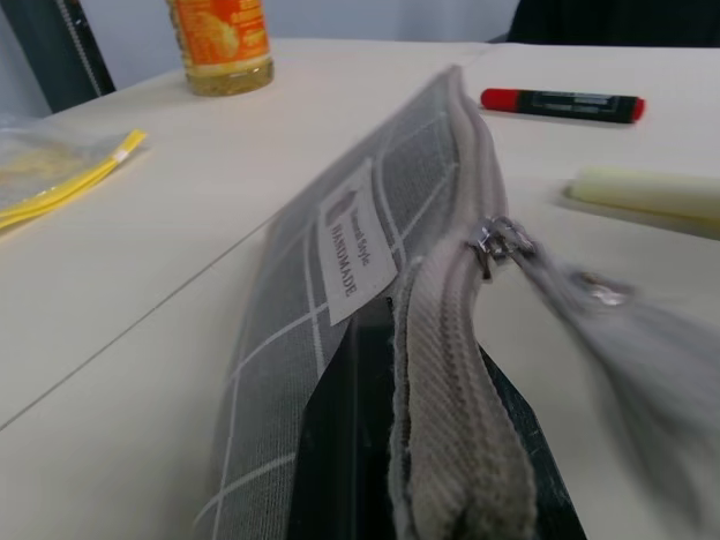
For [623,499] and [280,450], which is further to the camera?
[623,499]

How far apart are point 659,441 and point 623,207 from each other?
152mm

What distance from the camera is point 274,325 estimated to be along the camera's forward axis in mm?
144

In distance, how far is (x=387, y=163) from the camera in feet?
0.459

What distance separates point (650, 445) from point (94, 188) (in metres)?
0.375

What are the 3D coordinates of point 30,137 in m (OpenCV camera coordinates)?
(-0.314, -0.126, 0.433)

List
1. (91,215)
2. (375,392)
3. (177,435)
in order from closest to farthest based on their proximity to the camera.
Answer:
(375,392) → (177,435) → (91,215)

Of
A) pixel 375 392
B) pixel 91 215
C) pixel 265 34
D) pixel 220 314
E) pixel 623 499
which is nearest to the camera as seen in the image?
pixel 375 392

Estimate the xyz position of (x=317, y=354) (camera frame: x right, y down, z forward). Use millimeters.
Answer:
(-11, 21, 116)

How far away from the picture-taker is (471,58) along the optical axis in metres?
0.562

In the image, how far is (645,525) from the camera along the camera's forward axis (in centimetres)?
12.6

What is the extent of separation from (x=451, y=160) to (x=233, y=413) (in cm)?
10.3

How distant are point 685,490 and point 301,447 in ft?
0.422

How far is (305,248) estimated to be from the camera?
0.504 ft

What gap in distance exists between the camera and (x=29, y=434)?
17.0 cm

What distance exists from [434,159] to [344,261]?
0.037 metres

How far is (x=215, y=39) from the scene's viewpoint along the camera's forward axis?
47.8 cm

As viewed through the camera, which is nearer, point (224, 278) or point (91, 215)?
point (224, 278)

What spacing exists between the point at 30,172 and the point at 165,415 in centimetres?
30.5

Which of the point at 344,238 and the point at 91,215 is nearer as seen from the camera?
the point at 344,238

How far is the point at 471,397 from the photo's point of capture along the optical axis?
6.1cm

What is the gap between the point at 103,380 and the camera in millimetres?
188

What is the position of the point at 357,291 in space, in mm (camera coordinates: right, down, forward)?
(-1, 5, 116)
